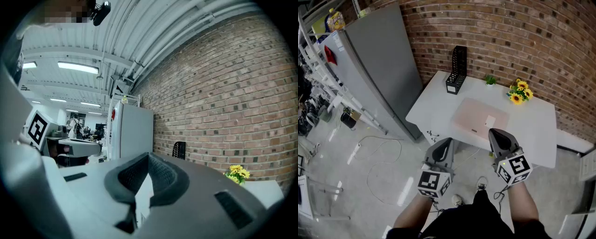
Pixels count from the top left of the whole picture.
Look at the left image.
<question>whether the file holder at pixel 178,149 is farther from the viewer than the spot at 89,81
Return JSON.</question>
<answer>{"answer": false}</answer>
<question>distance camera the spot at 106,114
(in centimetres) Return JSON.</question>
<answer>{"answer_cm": 363.0}</answer>
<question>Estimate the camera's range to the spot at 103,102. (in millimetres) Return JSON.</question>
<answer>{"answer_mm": 3414}</answer>
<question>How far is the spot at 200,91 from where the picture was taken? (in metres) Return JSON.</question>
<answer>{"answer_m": 0.600}</answer>
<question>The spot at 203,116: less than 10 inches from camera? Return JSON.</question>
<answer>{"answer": false}</answer>
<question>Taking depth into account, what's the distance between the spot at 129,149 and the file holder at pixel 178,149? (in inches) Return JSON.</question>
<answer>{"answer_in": 23.3}</answer>
